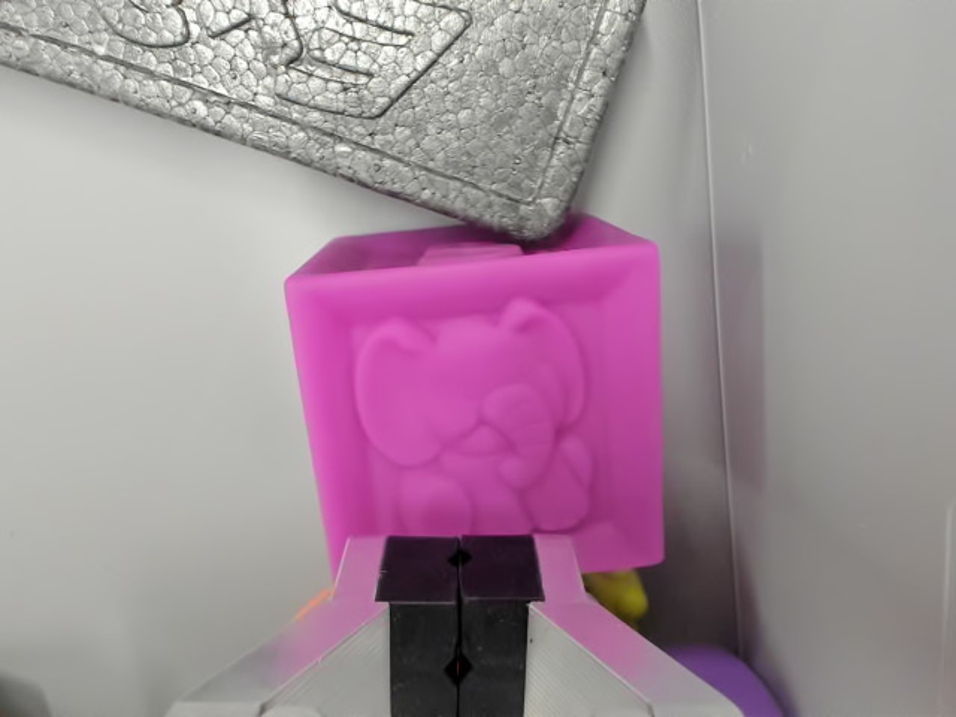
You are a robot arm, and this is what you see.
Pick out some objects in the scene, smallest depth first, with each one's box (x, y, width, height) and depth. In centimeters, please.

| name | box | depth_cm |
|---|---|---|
| pink toy block | [287, 217, 376, 355] | 11.5 |
| purple object | [668, 645, 115, 72] | 15.1 |
| yellow object | [583, 571, 65, 58] | 16.6 |

